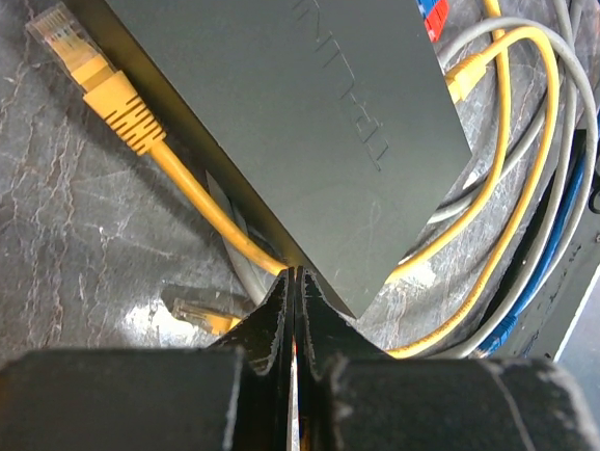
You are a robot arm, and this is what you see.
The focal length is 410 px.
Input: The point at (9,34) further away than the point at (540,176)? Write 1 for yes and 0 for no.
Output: 0
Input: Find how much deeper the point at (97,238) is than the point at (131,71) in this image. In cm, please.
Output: 3.0 centimetres.
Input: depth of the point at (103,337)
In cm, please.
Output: 15.0 centimetres.
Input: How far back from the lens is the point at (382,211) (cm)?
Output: 16.0 centimetres.
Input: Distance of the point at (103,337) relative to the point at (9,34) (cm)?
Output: 10.3 centimetres.
